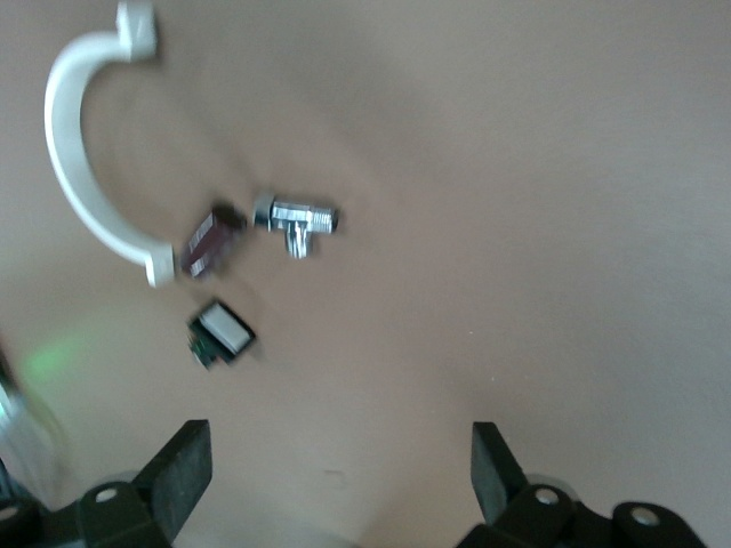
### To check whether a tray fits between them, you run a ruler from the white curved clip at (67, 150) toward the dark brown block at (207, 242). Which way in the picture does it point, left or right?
right

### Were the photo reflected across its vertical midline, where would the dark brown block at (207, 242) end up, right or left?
right

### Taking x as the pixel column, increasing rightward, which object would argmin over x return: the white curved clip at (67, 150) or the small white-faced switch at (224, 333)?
the white curved clip

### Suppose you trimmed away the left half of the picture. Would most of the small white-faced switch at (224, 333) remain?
no

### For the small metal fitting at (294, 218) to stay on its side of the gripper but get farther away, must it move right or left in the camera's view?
left

